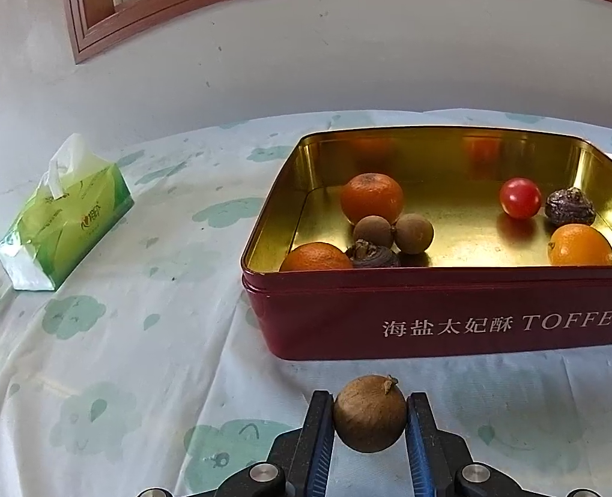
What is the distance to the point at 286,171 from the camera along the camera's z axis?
23.5 cm

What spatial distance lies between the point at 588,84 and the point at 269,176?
1.845 feet

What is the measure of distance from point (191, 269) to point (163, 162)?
28.4 cm

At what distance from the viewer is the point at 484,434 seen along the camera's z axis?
0.12m

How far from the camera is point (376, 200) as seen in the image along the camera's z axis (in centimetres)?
23.2

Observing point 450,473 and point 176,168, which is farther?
point 176,168

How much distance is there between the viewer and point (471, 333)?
14.4 centimetres

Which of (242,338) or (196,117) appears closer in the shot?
(242,338)

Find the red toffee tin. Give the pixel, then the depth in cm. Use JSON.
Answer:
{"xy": [462, 313], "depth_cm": 13.8}

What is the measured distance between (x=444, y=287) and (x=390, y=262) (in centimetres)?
5.7

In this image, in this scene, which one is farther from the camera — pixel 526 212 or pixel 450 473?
pixel 526 212

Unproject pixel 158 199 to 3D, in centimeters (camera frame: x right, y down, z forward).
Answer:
(-15.7, -5.5, 36.8)

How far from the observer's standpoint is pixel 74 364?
196 mm

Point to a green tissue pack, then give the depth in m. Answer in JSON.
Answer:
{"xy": [65, 215], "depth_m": 0.286}

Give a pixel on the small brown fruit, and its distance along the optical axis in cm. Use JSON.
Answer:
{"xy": [370, 413], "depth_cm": 9.8}

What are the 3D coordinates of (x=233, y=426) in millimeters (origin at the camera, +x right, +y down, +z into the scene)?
(-34, 75, 145)

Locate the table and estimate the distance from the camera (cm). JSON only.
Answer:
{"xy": [65, 367], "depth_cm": 19.5}

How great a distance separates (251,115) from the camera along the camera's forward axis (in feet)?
2.20

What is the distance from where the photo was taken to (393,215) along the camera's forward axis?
0.775 feet

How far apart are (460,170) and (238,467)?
26.7 centimetres

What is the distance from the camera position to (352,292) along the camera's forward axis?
0.14 meters
